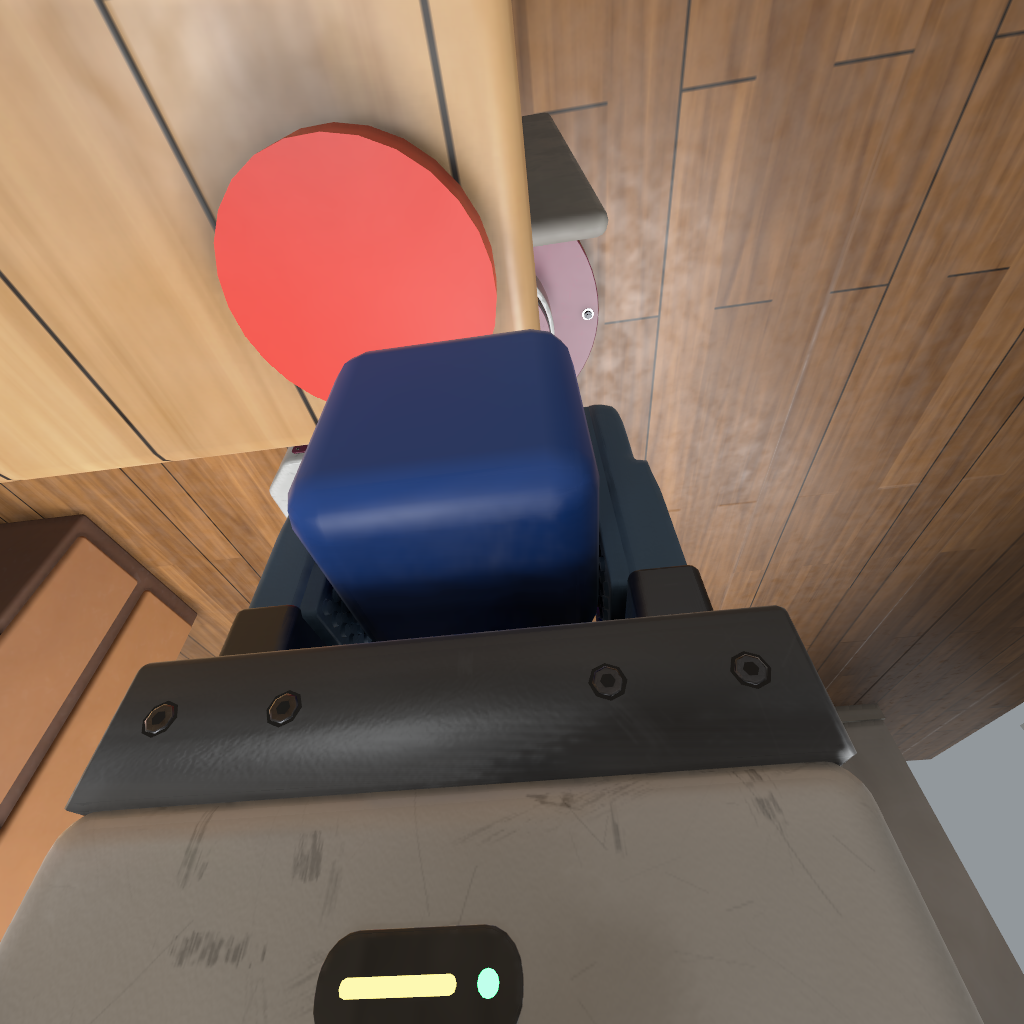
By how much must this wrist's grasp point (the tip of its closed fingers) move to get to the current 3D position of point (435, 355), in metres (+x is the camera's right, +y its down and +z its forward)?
(-0.007, -0.020, -0.039)

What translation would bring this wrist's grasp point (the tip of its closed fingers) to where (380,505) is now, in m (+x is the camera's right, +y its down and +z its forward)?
(-0.011, 0.009, -0.061)

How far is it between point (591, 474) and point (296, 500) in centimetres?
4.4

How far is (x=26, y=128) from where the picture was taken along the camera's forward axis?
153 mm

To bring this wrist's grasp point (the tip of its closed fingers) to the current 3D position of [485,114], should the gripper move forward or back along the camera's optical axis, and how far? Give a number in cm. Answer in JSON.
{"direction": "forward", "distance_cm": 2.3}

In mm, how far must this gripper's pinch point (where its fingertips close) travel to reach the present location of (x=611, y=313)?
1122

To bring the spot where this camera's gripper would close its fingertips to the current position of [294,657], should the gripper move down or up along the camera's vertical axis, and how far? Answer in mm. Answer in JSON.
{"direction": "down", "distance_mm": 31}

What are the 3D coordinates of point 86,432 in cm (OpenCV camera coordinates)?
(-21.2, -4.0, 23.8)

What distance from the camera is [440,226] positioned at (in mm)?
161

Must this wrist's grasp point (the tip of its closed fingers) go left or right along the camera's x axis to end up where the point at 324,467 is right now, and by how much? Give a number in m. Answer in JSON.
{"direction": "left", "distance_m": 0.020}

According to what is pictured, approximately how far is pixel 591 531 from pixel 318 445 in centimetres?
4.6

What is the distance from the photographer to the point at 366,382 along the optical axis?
88mm

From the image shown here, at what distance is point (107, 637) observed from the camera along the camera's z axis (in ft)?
5.171

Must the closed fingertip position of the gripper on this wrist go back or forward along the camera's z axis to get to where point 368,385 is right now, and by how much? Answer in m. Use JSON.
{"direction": "back", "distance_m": 0.044}

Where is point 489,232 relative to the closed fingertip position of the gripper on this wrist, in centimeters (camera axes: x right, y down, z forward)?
(0.0, -9.5, 4.8)

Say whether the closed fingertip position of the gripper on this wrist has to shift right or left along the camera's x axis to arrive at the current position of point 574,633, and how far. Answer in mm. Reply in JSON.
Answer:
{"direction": "right", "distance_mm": 17}

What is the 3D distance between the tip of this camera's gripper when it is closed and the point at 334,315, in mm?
101

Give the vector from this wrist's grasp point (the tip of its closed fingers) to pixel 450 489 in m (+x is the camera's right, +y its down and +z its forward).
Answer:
(-0.001, 0.007, -0.062)

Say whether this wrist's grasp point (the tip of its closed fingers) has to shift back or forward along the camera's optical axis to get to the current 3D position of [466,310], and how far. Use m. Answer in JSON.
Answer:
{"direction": "forward", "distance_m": 0.051}

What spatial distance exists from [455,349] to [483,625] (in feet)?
0.175
